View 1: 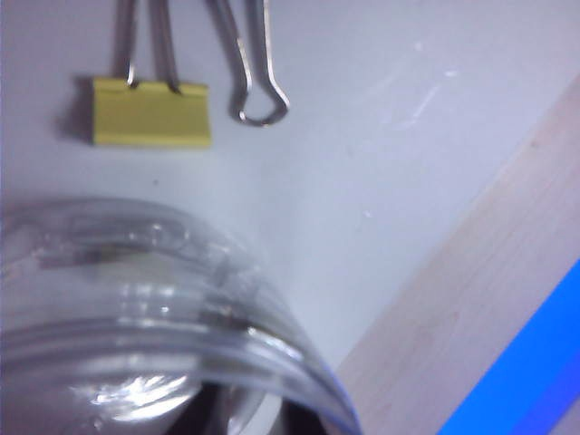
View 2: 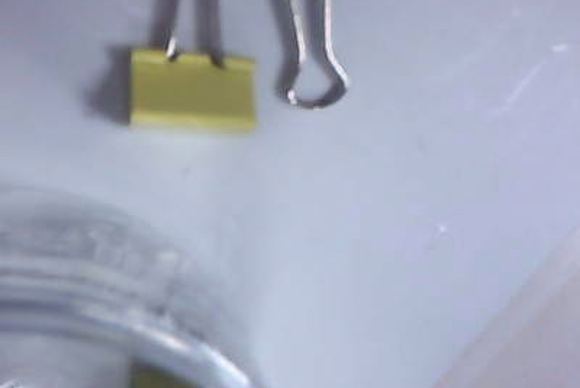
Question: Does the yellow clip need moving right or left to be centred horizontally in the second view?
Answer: Right

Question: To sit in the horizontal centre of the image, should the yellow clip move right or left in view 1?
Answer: Right

